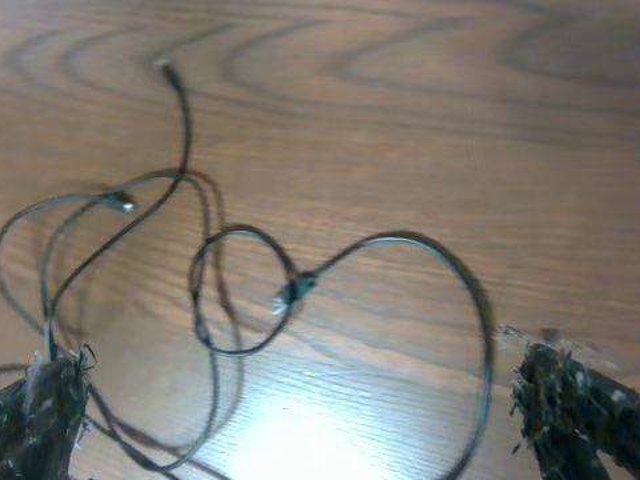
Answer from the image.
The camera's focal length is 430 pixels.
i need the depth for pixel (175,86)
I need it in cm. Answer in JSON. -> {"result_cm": 41.6}
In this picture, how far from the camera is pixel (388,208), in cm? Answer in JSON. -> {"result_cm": 35.1}
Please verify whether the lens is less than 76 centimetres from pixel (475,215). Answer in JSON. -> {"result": true}
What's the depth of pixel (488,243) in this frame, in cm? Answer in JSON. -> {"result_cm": 33.0}
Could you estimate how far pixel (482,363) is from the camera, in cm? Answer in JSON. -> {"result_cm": 32.3}
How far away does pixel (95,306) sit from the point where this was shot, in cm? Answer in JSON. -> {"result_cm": 41.8}
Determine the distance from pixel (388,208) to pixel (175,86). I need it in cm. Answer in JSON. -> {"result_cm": 24.3}
